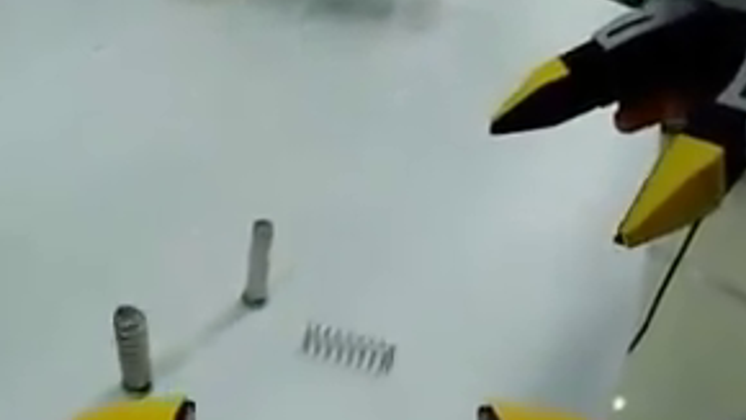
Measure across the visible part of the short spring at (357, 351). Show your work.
Physical span ≈ 5.3 cm
Edge pixels: (303, 335), (392, 362)
Span in pixels = √((392 − 303)² + (362 − 335)²) = 93 px
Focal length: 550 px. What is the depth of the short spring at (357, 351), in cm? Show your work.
Distance from the camera = focal length × physical span / span in pixels = 550 × 5.3 / 93 = 31.3 cm
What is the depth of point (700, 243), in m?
1.962
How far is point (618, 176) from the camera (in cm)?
54.4
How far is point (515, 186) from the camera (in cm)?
48.4
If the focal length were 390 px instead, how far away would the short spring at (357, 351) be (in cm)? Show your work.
Distance from the camera = focal length × physical span / span in pixels = 390 × 5.3 / 93 = 22.2 cm
